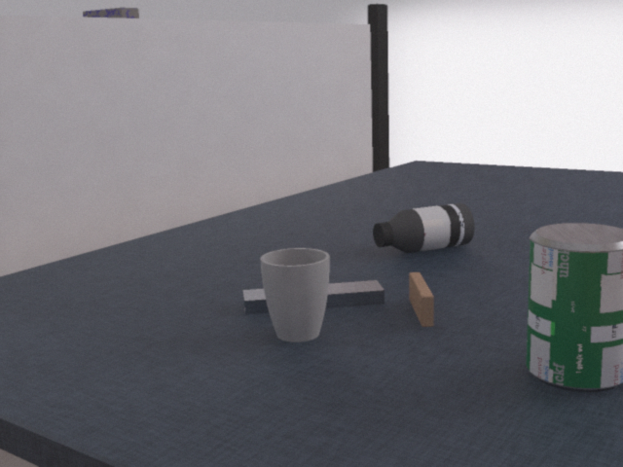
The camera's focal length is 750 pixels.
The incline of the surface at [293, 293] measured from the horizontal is 84°.
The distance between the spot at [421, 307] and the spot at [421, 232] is 24 centimeters.
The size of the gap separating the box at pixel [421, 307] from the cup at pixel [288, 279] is 9 centimeters.
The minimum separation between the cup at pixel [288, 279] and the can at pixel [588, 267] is 17 centimeters.
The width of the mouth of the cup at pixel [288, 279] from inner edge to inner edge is 6 centimeters.
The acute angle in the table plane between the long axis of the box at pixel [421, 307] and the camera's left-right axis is 89°.
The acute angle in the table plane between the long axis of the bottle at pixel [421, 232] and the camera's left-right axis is 23°.
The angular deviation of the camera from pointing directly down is 77°.
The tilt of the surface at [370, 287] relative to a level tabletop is 2°.
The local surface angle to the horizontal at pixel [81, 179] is 90°.
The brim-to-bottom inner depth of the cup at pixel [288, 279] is 7 centimeters.
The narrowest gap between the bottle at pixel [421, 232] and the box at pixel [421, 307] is 16 centimeters.
